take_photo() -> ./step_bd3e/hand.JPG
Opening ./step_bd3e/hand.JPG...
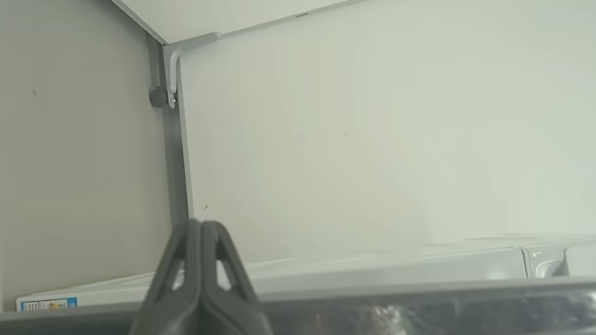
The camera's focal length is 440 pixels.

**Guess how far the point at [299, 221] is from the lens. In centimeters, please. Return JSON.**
{"answer_cm": 96.2}

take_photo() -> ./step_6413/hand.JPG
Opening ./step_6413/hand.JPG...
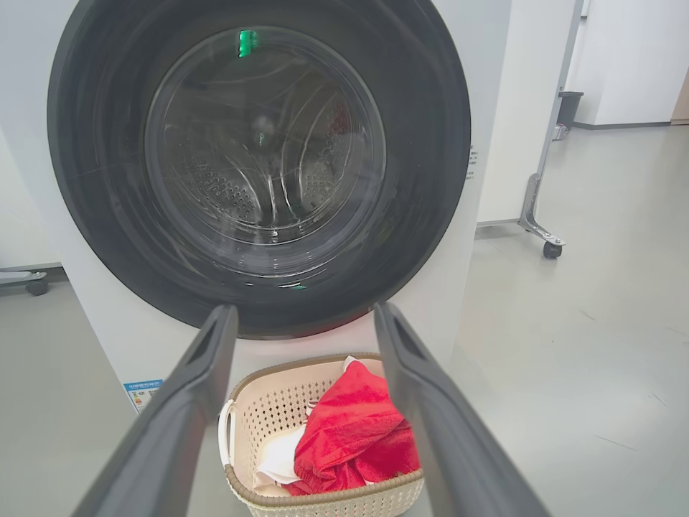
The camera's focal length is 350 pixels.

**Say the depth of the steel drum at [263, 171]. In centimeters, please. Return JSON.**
{"answer_cm": 46.1}

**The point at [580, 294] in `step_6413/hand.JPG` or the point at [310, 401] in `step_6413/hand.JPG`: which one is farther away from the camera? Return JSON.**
{"answer": "point at [580, 294] in `step_6413/hand.JPG`"}

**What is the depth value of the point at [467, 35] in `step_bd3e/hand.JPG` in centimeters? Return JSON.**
{"answer_cm": 99.1}

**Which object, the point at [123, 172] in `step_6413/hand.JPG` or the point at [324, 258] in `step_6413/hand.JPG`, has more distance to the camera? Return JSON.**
{"answer": "point at [324, 258] in `step_6413/hand.JPG`"}

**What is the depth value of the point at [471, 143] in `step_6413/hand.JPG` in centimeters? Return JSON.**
{"answer_cm": 42.7}

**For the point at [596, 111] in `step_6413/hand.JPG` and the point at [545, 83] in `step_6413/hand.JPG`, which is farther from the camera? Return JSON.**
{"answer": "point at [596, 111] in `step_6413/hand.JPG`"}

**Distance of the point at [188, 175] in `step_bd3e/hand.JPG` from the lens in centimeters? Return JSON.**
{"answer_cm": 98.6}

